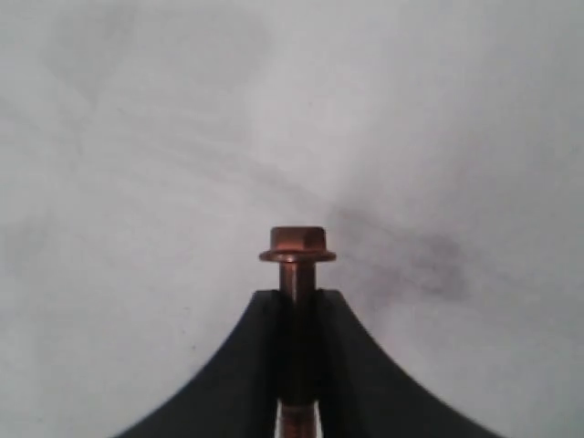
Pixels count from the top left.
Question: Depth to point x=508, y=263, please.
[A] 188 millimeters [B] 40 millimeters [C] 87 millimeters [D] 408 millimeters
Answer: [A] 188 millimeters

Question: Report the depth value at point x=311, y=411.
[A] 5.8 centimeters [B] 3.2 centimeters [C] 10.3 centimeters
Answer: [C] 10.3 centimeters

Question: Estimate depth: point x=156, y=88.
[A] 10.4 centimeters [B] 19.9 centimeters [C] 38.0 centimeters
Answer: [B] 19.9 centimeters

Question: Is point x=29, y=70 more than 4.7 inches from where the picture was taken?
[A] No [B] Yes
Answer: [B] Yes

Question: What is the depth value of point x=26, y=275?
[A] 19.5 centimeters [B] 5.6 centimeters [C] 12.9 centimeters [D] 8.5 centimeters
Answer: [A] 19.5 centimeters

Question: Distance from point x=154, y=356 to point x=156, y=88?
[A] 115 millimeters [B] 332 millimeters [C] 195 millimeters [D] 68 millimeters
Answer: [A] 115 millimeters

